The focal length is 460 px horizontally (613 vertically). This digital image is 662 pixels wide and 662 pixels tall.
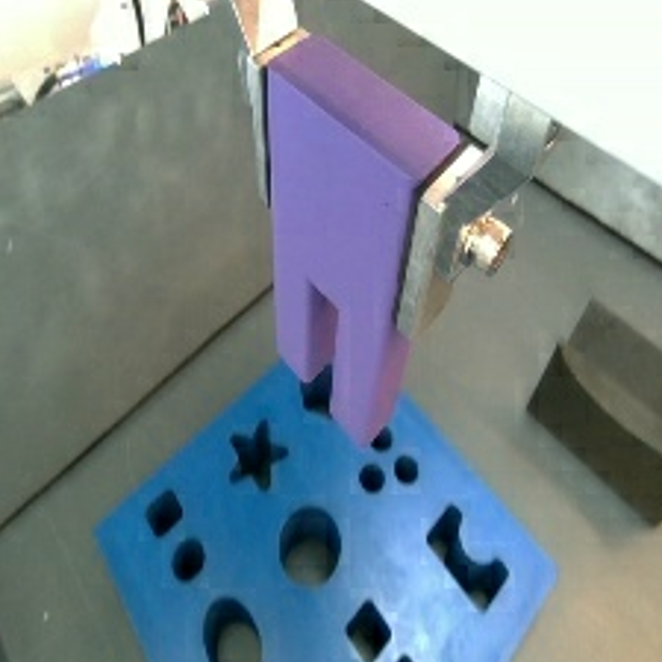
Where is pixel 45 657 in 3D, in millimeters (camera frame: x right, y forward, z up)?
(-203, 318, -174)

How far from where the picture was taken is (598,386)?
1.370ft

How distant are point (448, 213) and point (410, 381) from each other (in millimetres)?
341

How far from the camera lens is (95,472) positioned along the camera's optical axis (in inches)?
15.17

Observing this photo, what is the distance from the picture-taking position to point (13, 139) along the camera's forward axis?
0.332 m

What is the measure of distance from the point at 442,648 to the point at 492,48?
0.922 ft

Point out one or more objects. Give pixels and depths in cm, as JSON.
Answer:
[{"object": "blue board", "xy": [495, 586], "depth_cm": 32.3}]

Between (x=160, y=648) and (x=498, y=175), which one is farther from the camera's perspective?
(x=160, y=648)

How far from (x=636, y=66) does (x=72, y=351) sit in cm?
41.2

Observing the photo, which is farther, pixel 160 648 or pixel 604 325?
pixel 604 325

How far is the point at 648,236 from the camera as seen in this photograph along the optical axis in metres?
0.553

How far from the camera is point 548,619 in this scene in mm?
340

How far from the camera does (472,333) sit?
0.473m

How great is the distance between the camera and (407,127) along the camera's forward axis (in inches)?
4.66

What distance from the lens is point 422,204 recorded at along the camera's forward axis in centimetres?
11.0

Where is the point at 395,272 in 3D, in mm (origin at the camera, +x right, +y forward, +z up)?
(18, 127, 12)

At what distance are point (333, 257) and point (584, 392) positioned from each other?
1.009ft
